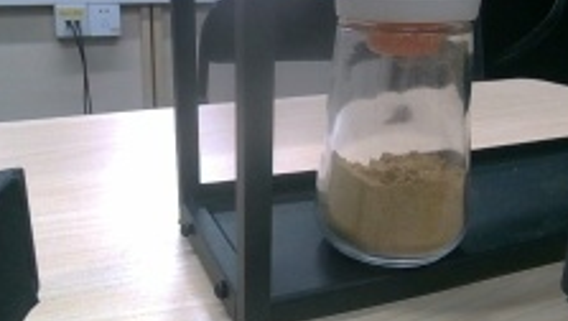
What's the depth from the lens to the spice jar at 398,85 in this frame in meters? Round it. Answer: approximately 0.24 m
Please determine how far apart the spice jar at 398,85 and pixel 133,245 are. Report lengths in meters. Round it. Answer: approximately 0.17 m
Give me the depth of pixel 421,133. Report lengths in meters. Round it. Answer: approximately 0.25 m
